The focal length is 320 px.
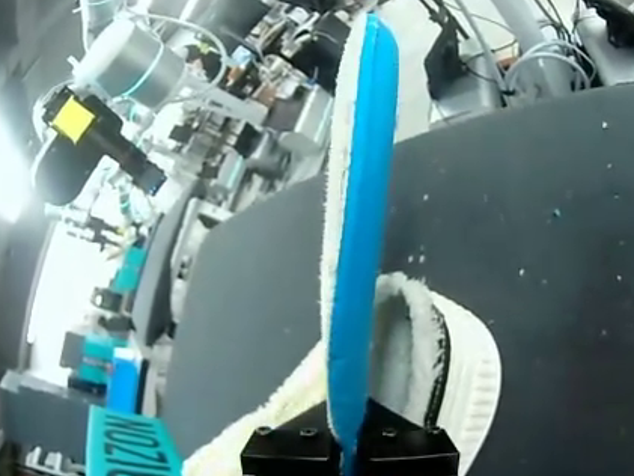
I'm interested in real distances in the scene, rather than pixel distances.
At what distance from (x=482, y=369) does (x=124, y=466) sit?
446 millimetres

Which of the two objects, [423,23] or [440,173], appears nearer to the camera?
[440,173]

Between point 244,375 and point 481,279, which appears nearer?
point 481,279

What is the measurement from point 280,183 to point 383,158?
2164 mm

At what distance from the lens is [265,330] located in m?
0.296

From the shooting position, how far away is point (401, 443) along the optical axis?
0.228ft

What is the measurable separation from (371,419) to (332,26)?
2267 mm

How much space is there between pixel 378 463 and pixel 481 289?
11.0cm

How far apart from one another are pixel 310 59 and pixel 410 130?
90.2 centimetres

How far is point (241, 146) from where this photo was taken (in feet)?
7.575

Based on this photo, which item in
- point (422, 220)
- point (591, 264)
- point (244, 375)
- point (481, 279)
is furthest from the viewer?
point (244, 375)

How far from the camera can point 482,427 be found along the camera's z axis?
0.107 m

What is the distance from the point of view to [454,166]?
7.55 inches

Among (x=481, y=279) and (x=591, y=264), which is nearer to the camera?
(x=591, y=264)

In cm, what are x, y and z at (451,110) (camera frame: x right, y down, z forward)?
(37.9, -38.9, 83.0)

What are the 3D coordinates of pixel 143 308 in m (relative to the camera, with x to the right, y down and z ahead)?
(-0.802, 0.288, 1.284)

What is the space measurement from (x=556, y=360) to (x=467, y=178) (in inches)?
4.70

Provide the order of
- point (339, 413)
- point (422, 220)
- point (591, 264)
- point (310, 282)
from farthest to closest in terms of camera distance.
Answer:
point (310, 282) → point (422, 220) → point (591, 264) → point (339, 413)

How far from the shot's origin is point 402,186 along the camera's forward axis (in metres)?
0.224

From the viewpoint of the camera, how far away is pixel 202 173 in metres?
3.335

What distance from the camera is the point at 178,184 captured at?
3966 mm

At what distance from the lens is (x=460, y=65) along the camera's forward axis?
33.22 inches

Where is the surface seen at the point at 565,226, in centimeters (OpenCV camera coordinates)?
(11.7, -1.0, 11.8)
